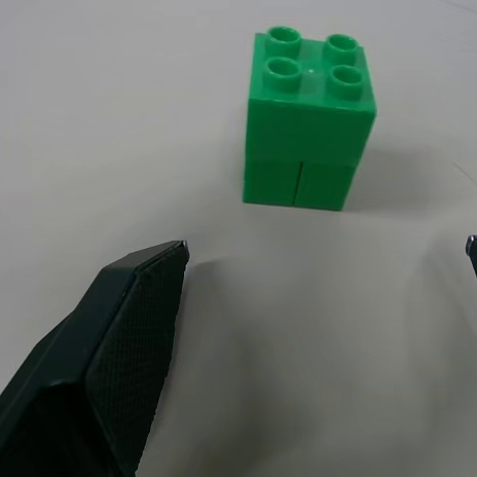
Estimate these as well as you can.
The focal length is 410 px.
Query: Grasp planning: width of the green cube?
(a) 18 millimetres
(b) 30 millimetres
Result: (b) 30 millimetres
Query: How far from the camera would you say the green cube is?
(a) 102 millimetres
(b) 66 millimetres
Result: (a) 102 millimetres
